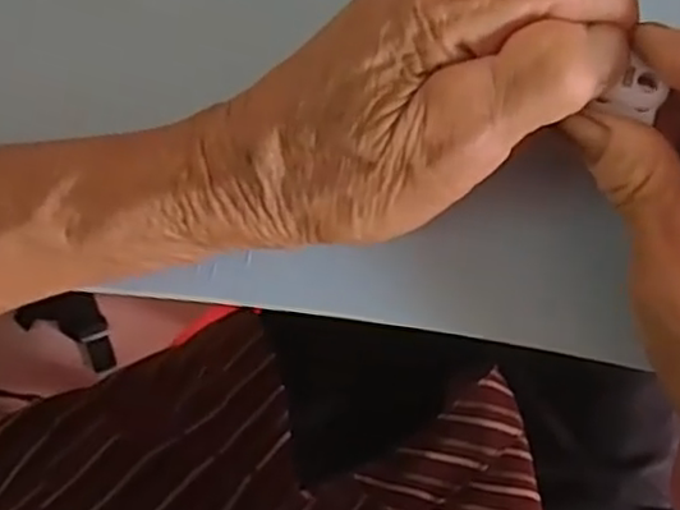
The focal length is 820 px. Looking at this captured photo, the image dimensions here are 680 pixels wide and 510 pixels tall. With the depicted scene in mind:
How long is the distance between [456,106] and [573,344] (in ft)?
0.387

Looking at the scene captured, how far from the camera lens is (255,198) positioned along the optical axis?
8.12 inches

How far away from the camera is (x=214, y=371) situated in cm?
42.5

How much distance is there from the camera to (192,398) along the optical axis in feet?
1.339

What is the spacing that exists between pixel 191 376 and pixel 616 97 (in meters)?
0.286

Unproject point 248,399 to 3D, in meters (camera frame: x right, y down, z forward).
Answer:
(-0.040, 0.066, 0.400)

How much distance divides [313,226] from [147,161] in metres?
0.045

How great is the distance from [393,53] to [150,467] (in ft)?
0.801

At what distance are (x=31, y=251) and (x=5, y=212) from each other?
1.1 cm

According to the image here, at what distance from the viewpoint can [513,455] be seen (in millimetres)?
374

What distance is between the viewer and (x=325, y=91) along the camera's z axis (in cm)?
19.1

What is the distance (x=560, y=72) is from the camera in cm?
17.6

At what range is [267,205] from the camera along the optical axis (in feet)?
0.675

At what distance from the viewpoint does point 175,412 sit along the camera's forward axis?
0.401 metres

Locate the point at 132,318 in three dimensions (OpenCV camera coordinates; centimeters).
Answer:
(-22.8, 7.0, 99.8)

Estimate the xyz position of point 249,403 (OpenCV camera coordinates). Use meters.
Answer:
(-0.039, 0.068, 0.397)

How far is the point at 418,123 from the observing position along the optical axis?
0.603 ft
